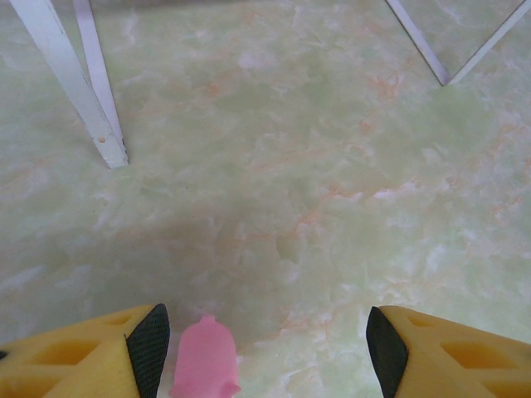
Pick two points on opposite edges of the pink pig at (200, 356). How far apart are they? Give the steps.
True size ≈ 2.9 cm
Edges: (177, 356), (236, 356)
Size in pixels = 236 − 177 = 59 px
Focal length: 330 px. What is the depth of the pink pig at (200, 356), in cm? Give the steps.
Depth = focal length × true size / size in pixels = 330 × 2.9 / 59 = 16.2 cm
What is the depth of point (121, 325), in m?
0.075
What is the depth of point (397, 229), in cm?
22.6
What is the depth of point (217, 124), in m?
0.236
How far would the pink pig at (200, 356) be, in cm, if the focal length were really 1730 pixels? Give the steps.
Depth = focal length × true size / size in pixels = 1730 × 2.9 / 59 = 85.0 cm
